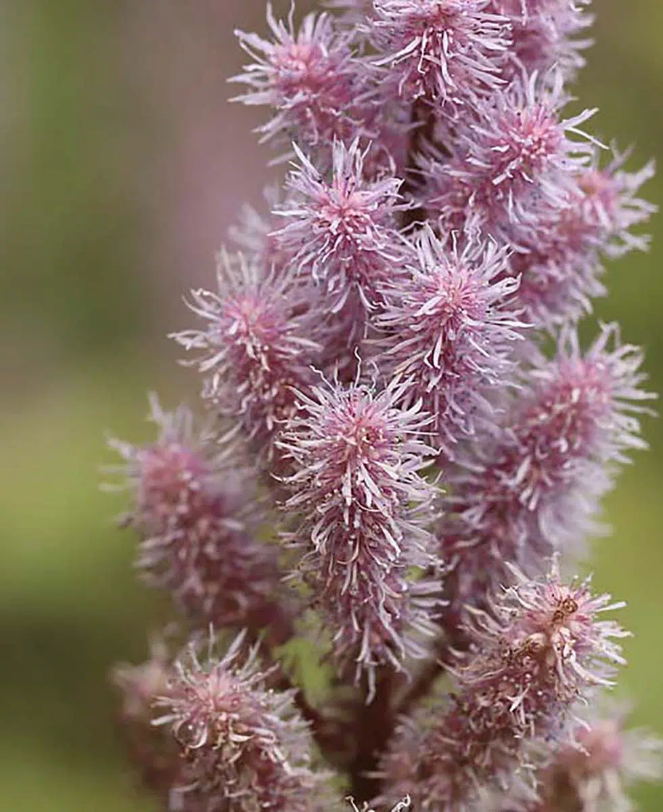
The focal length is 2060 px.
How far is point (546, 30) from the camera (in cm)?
22.1
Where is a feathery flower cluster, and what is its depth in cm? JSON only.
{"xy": [540, 468], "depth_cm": 22.9}
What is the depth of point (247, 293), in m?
0.223
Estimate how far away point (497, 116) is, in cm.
21.6
